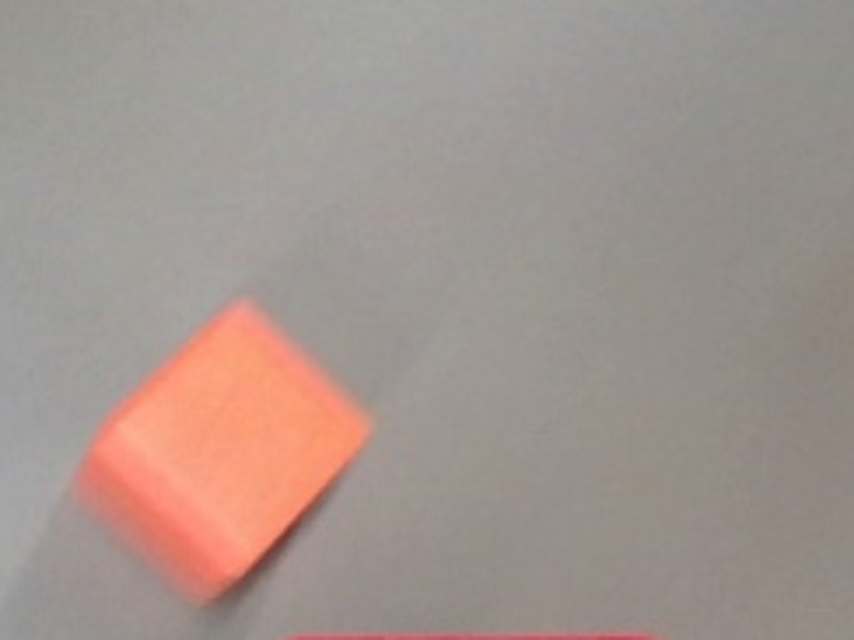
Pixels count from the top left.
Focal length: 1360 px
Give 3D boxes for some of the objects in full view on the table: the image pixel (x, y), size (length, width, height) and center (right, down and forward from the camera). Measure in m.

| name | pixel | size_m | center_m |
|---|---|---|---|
| orange cube | [204, 470] | [0.060, 0.050, 0.043] | [-0.057, 0.038, 0.363] |

